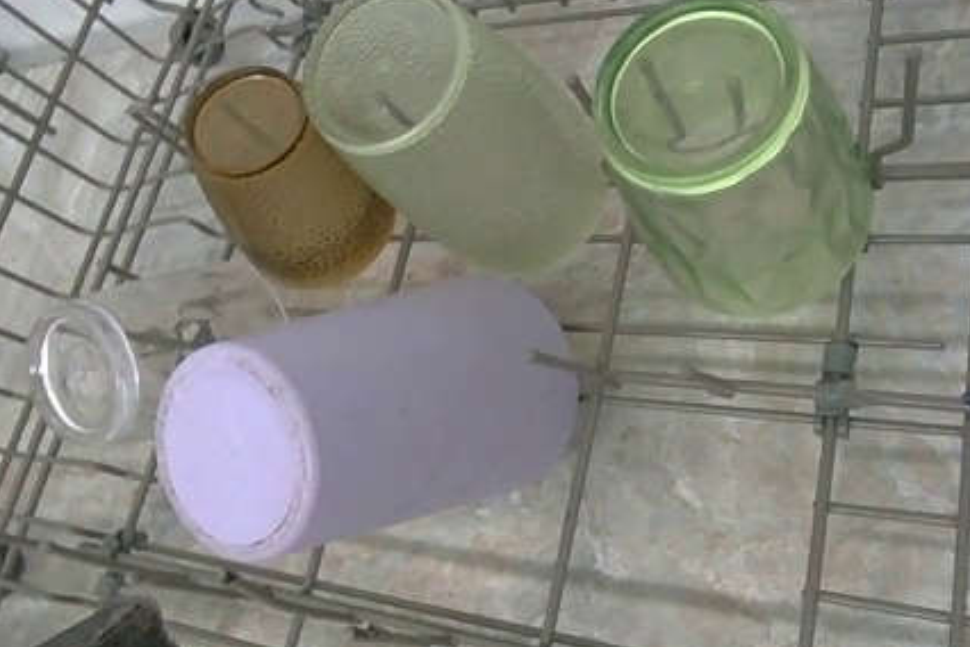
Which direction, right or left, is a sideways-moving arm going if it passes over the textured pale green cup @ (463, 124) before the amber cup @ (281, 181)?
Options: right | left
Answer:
left
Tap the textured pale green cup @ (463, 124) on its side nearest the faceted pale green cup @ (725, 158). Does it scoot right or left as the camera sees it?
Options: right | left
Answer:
left
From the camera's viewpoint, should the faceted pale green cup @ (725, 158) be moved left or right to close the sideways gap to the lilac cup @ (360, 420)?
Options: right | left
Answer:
left
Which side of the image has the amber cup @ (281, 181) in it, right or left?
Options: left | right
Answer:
left
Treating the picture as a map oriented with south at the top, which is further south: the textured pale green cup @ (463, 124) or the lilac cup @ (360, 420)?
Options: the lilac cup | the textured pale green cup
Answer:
the textured pale green cup
